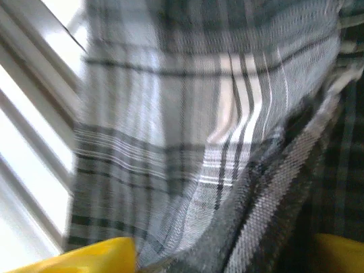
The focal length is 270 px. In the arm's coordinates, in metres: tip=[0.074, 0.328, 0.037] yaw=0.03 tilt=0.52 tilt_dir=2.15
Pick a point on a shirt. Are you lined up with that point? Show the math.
Shirt: at (202, 122)
Going straight down, the gripper lands at: (231, 235)
Offset right in the image ≈ -0.012 m
Offset up in the image ≈ 0.046 m
Image right, in the arm's axes = (cos(yaw), sin(yaw)) = (cos(0.03), sin(0.03)) = (1.000, 0.030)
Image up, in the arm's axes = (-sin(yaw), cos(yaw)) = (-0.030, 1.000)
Move = offset right × image right + offset up × image up = -0.012 × (1.000, 0.030) + 0.046 × (-0.030, 1.000) = (-0.013, 0.046) m
Goal = tip + move = (0.074, 0.328) + (-0.013, 0.046) = (0.061, 0.374) m
Distance to move = √((-0.013)² + 0.046²) = 0.048 m
Lined up (within 0.02 m)? 0.048 ≥ 0.02, so no
